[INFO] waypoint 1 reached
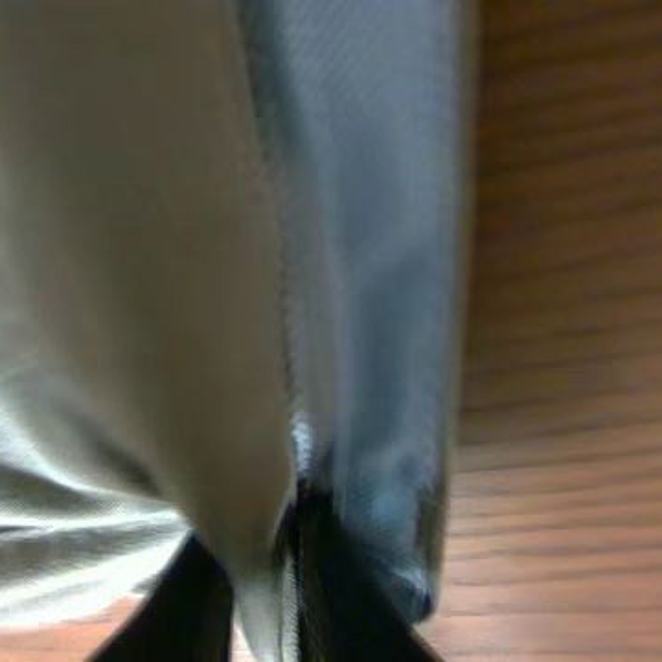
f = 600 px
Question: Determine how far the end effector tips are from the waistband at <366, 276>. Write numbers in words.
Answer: Five centimetres.

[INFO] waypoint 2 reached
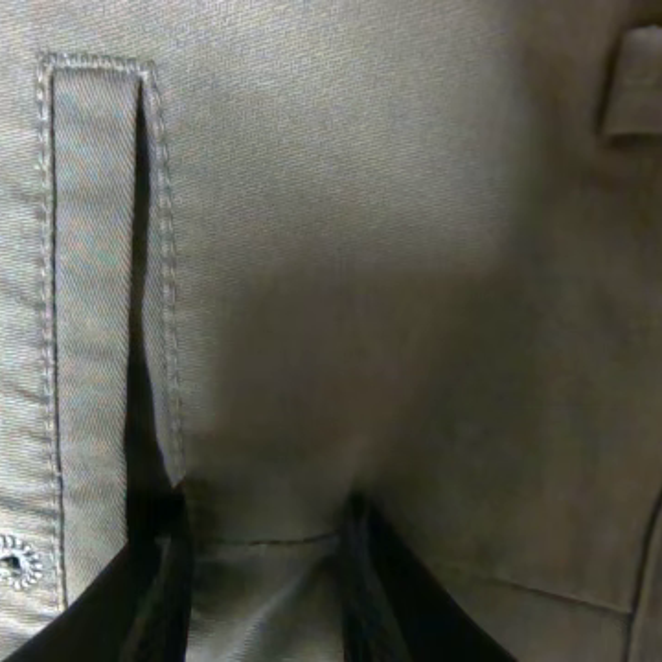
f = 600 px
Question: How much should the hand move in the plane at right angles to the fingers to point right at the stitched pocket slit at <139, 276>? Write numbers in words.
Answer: Two centimetres left, then four centimetres up.

